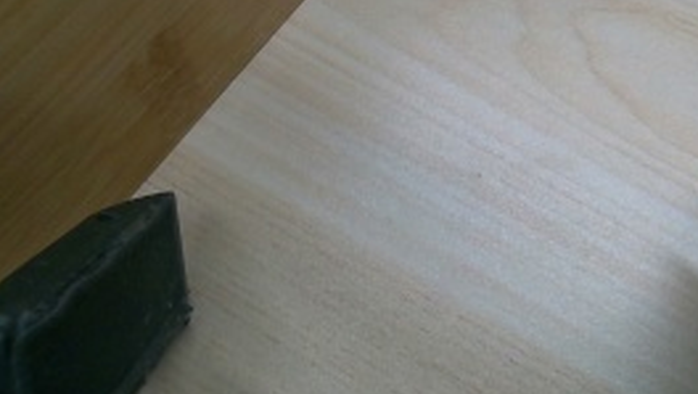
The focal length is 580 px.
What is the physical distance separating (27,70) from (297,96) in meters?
0.050

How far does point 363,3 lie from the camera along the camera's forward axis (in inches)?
5.02

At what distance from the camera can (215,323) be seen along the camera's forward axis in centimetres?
10.0

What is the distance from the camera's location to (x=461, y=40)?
12.1 centimetres

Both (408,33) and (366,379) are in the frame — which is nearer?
(366,379)

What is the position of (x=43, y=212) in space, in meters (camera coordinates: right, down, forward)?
(-0.047, 0.002, 0.095)

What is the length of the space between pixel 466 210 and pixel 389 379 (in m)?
0.033

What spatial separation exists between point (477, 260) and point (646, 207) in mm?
33

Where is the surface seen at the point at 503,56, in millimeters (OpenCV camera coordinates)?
(33, -30, 118)

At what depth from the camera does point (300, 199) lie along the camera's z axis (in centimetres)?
10.9

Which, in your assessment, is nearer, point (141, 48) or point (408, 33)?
point (141, 48)

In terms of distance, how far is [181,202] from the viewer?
4.35 inches

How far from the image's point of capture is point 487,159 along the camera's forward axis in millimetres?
108

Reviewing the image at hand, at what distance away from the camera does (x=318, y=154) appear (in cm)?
11.2

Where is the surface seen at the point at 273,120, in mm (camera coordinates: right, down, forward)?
(-15, -15, 116)

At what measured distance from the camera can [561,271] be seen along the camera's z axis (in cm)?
9.8

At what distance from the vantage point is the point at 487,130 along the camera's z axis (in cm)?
11.1

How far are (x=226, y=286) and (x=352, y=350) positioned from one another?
0.025 metres

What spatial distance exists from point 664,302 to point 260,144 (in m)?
0.079

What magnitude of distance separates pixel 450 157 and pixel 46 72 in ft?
0.221

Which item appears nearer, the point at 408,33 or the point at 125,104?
the point at 125,104
